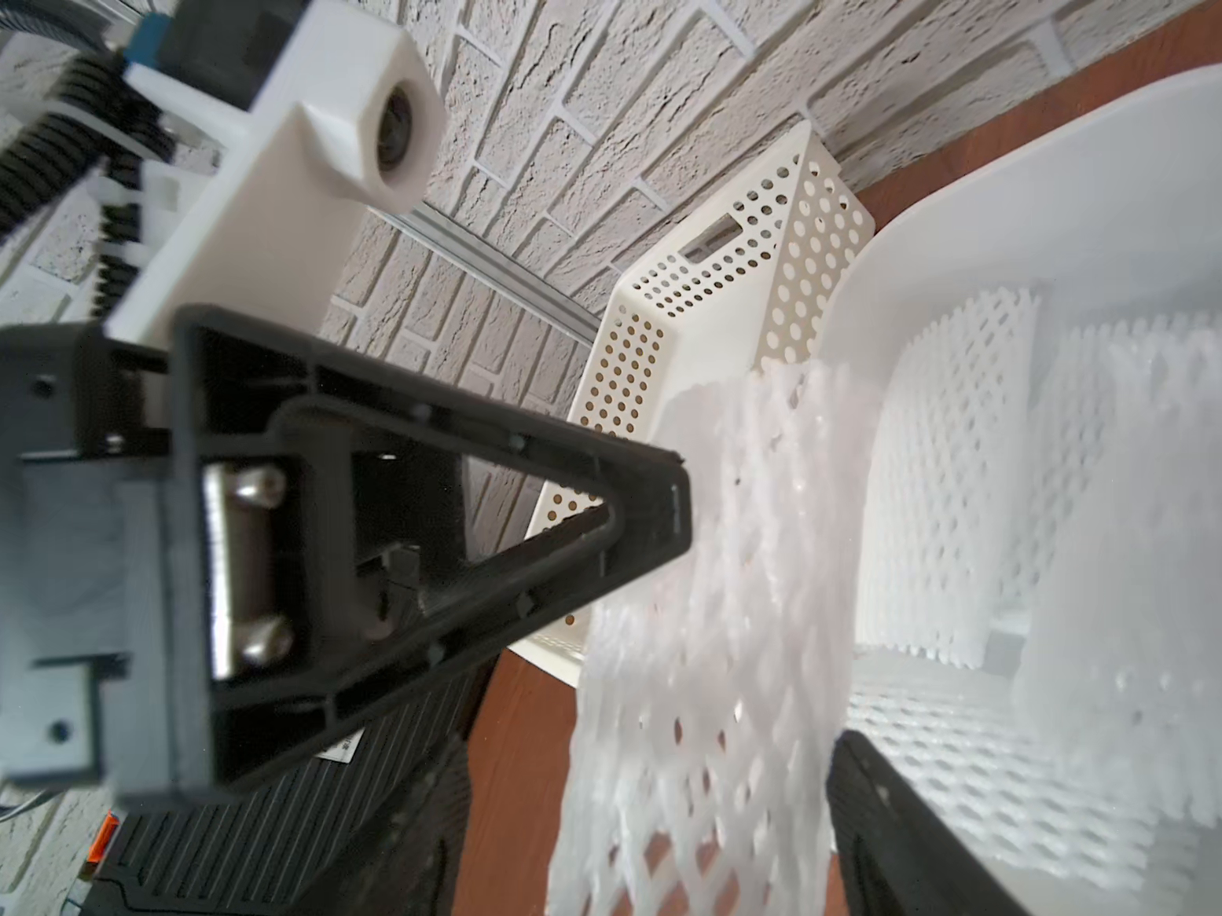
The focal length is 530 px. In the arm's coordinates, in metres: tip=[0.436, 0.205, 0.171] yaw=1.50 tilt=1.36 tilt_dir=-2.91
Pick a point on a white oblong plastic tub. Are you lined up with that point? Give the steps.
White oblong plastic tub: at (1187, 201)
Where the gripper would land if lowered vertically: (986, 840)
Offset right in the image: about 0.128 m
Offset up in the image: about 0.159 m
Image right, in the arm's axes = (cos(yaw), sin(yaw)) = (cos(1.50), sin(1.50)) = (0.071, 0.997)
Image up, in the arm's axes = (-sin(yaw), cos(yaw)) = (-0.997, 0.071)
Move = offset right * image right + offset up * image up = 0.128 * (0.071, 0.997) + 0.159 * (-0.997, 0.071) = (-0.149, 0.139) m
New position = tip + move = (0.436, 0.205) + (-0.149, 0.139) = (0.287, 0.344) m
Distance to move = sqrt((-0.149)^2 + 0.139^2) = 0.204 m
Lined up (within 0.02 m)? 0.204 >= 0.02, so no
